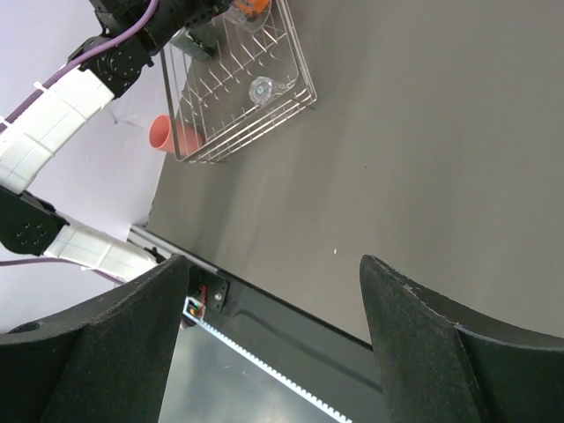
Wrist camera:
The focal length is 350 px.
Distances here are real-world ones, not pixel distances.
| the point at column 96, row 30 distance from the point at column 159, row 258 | 21.0 inches |
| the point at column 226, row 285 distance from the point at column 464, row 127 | 20.3 inches |
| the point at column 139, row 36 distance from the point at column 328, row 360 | 22.2 inches |
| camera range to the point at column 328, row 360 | 22.3 inches |
